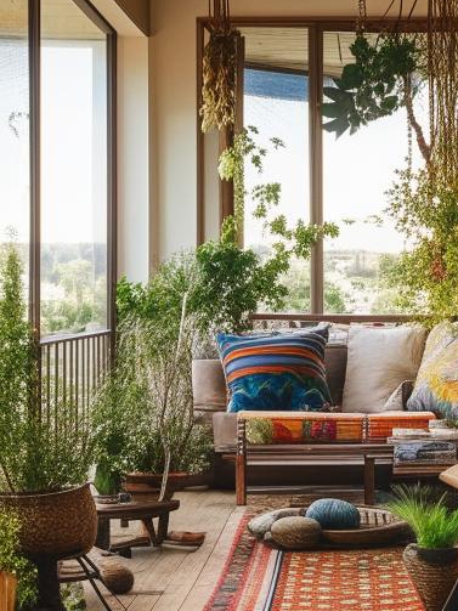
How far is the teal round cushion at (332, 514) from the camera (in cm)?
537.5
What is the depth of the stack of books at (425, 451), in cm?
587.5
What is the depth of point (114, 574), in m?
4.500
